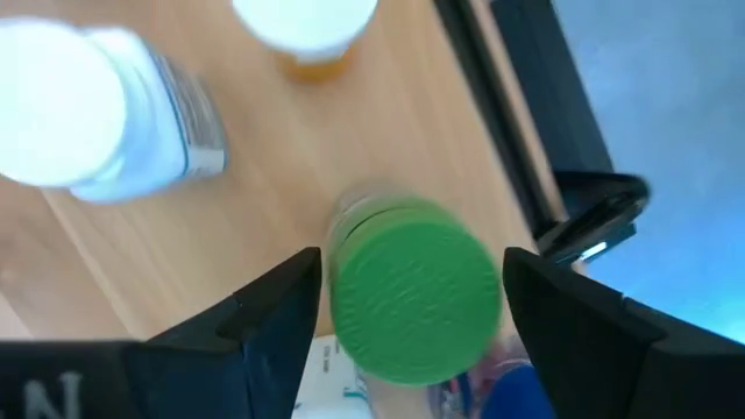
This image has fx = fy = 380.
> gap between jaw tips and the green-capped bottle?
1.7 cm
